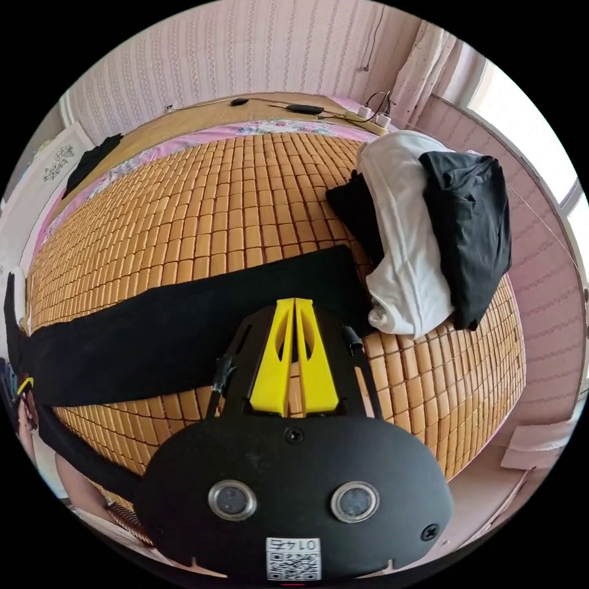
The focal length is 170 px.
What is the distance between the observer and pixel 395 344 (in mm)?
200

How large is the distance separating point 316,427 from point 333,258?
207mm

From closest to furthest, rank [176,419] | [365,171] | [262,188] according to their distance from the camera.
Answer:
[176,419], [365,171], [262,188]

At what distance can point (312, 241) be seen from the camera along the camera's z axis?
24.2 centimetres

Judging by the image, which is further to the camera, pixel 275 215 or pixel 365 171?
pixel 275 215

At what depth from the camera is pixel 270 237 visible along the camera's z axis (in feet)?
0.787

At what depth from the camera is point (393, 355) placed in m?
0.196

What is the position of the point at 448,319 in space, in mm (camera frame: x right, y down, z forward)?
(251, 31, 215)

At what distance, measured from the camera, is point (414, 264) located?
169mm

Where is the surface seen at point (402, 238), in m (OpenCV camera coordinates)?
(0.121, -0.071, 0.167)

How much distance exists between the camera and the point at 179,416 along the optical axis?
6.03 inches

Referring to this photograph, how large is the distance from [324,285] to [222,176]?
1.022 feet

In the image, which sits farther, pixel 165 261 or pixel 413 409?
pixel 165 261

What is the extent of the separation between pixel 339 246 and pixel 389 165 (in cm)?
12.8

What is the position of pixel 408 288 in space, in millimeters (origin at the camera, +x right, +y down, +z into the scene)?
(127, -13, 170)

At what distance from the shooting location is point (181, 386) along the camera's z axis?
6.38 inches

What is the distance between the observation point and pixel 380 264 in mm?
184

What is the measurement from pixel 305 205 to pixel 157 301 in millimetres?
270

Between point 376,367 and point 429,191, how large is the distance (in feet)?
0.727

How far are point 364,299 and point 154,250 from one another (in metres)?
0.336

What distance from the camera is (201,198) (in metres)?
0.261

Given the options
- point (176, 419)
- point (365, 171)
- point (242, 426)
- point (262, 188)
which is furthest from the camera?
point (262, 188)

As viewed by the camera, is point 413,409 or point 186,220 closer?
point 413,409
